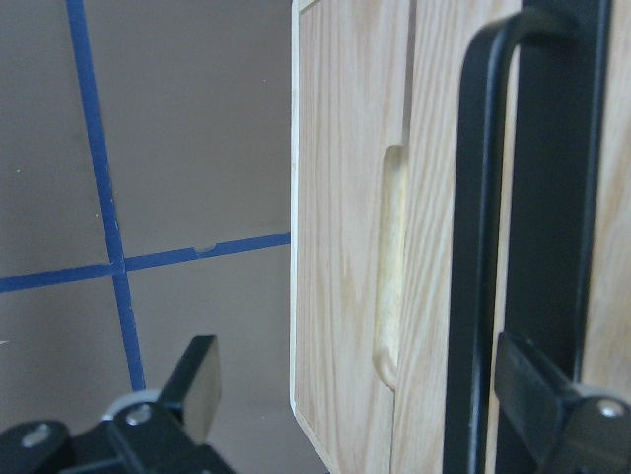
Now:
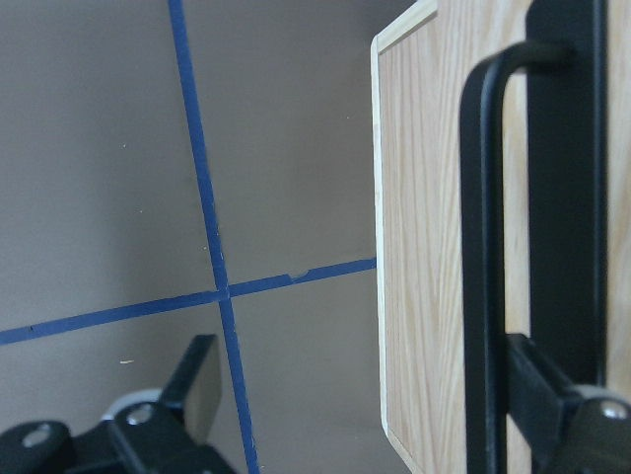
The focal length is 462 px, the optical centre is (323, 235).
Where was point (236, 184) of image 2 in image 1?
[134, 145]
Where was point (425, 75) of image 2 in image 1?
[344, 39]
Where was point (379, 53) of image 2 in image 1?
[300, 12]
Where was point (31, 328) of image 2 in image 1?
out of view
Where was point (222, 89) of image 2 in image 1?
[119, 35]
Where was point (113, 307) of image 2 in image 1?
out of view
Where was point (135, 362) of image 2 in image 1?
[11, 343]
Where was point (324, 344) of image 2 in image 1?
[232, 321]
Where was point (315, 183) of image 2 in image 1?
[225, 149]
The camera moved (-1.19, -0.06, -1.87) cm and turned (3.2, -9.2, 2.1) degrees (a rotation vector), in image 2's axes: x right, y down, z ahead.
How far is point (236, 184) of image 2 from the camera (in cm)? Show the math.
Same point in image 1: (134, 145)
Lens distortion: small
With the camera's turn undone = (134, 145) rotated by (-3.2, 9.2, -2.1) degrees = (215, 181)
Disparity in x = 215 - 236 = -21 px
Pixels from centre = 215 - 323 = -108 px
Depth = (focal length * move right - pixels from centre * move ahead) / disparity = (462 * (-1.19) - (-108) * (-1.87)) / (-21) = (-549.78 - 201.96) / (-21) = -751.74 / (-21) = 35.8 cm
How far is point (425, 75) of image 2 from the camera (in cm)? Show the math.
Same point in image 1: (344, 39)
Lens distortion: small
With the camera's turn undone = (344, 39) rotated by (-3.2, 9.2, -2.1) degrees = (411, 63)
Disparity in x = 411 - 425 = -14 px
Pixels from centre = 411 - 323 = 88 px
Depth = (focal length * move right - pixels from centre * move ahead) / disparity = (462 * (-1.19) - 88 * (-1.87)) / (-14) = (-549.78 - (-164.56)) / (-14) = -385.22 / (-14) = 27.5 cm
